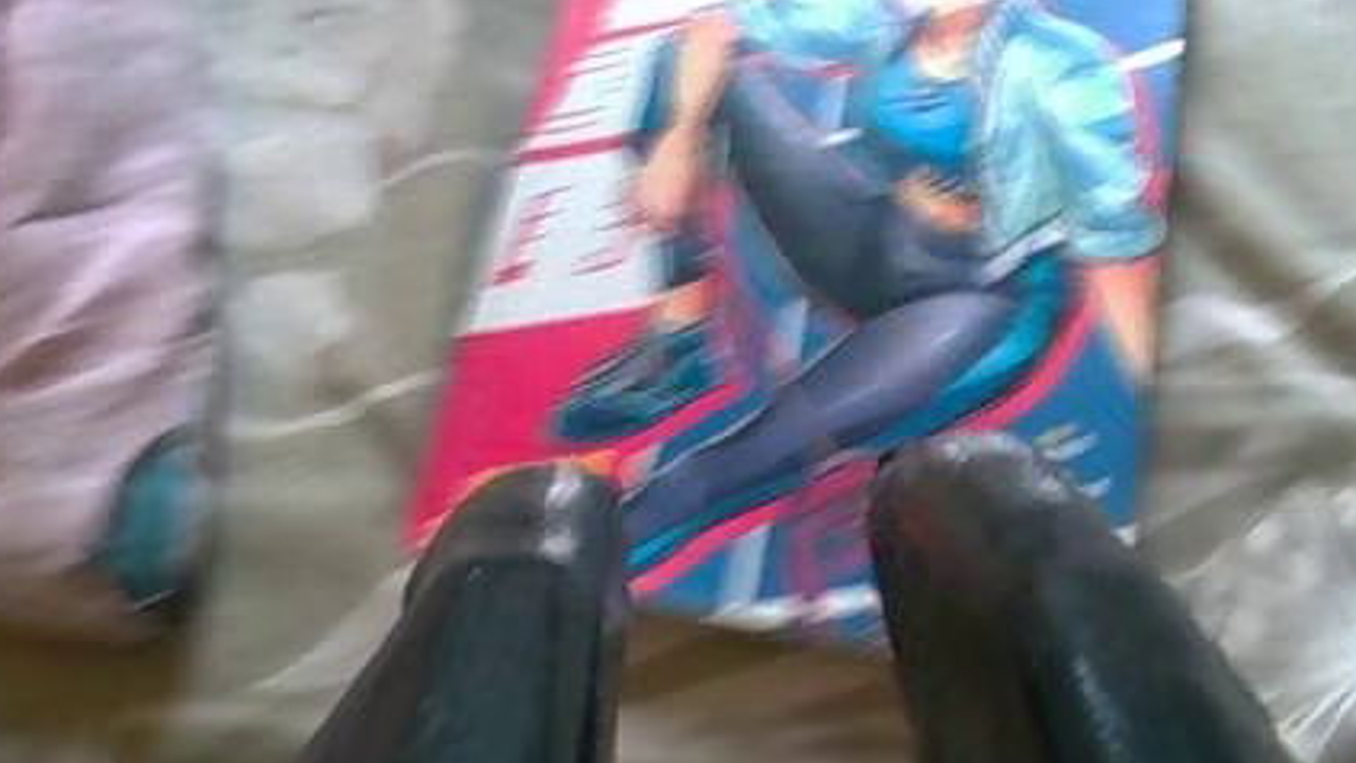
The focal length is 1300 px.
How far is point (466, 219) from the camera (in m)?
0.300
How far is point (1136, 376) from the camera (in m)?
0.260
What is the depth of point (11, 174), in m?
0.274
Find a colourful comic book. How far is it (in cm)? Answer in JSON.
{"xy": [835, 187], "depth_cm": 28.7}
